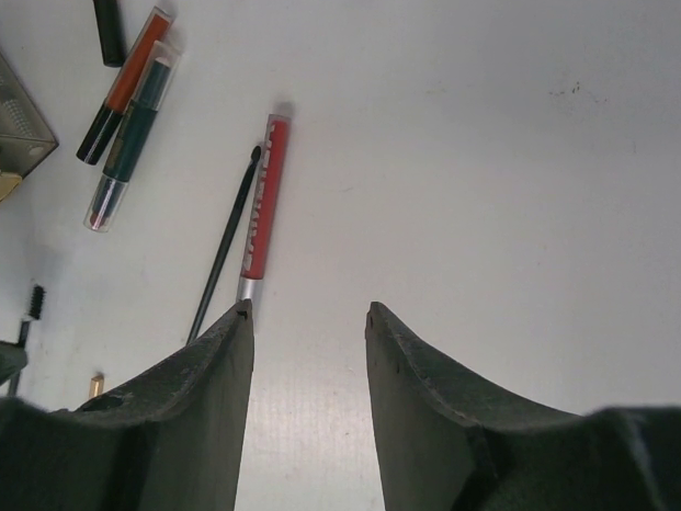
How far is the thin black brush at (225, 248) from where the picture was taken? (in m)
About 0.281m.
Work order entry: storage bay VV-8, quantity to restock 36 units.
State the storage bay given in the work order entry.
The storage bay is VV-8.
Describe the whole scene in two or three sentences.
Several slim items that look like makeup pencils and applicators lie on a plain pale surface, mostly toward the left. Two dark gripper fingers reach in from the bottom, and the right side of the surface is mostly bare apart from a few small dark marks.
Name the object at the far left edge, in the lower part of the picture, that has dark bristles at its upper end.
A small black spoolie-style brush
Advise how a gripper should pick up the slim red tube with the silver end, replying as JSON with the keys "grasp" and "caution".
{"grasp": "Close the fingers across its narrow width, near the middle of its length", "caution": "Avoid catching the thin black stick lying right beside it, and squeeze gently"}
